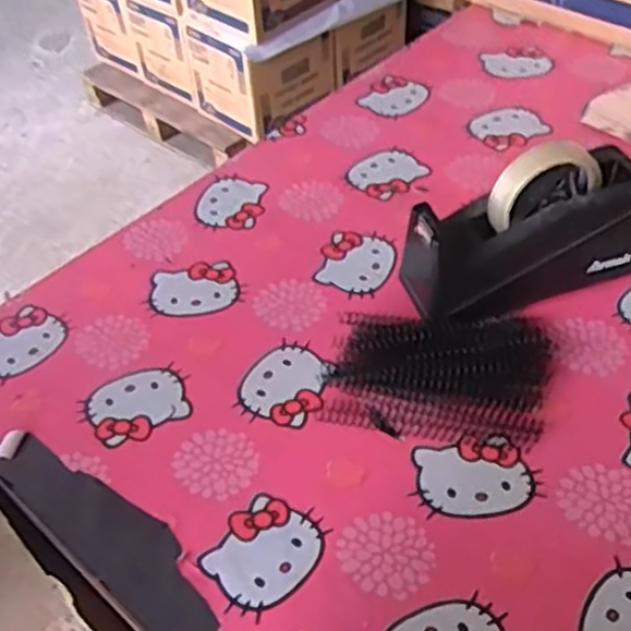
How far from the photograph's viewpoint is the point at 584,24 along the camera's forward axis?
3.492 feet

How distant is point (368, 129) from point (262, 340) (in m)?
0.35

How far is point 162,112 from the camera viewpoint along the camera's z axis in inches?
111.45

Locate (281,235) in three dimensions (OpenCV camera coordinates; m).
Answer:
(-0.034, -0.078, 0.797)

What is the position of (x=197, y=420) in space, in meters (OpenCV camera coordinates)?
(-0.096, 0.086, 0.631)

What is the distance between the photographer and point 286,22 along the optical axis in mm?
2295

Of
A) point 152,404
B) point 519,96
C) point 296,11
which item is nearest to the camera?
point 152,404

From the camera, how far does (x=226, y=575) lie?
1.732 feet

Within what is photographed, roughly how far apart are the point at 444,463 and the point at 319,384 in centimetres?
12.5

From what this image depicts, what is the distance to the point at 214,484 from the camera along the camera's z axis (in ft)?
1.92

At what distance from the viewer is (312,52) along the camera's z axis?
243.8 centimetres

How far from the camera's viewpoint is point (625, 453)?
1.889ft

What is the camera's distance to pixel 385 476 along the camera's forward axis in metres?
0.58

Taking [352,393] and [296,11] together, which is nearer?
[352,393]

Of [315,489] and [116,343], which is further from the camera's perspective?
[116,343]

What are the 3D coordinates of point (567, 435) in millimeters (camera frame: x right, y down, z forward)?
(192, 92, 589)

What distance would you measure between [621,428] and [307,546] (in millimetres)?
257

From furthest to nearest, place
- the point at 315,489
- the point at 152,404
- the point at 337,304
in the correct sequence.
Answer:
the point at 337,304 > the point at 152,404 > the point at 315,489

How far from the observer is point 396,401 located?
24.32 inches

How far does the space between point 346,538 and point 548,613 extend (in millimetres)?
144

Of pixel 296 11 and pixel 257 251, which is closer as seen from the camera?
pixel 257 251

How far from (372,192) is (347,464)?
351 millimetres

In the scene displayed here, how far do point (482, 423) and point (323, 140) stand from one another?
0.44m
